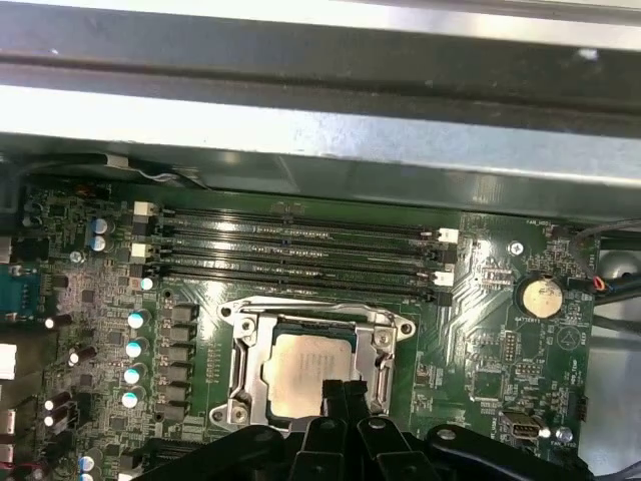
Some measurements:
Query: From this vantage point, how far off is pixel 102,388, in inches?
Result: 8.3 inches
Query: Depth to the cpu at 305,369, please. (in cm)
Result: 20.0 centimeters
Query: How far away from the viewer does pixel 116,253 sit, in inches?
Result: 8.2 inches
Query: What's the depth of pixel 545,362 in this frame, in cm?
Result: 20.5 centimeters
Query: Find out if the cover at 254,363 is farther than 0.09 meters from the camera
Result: yes
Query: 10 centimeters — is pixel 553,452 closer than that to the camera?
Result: no
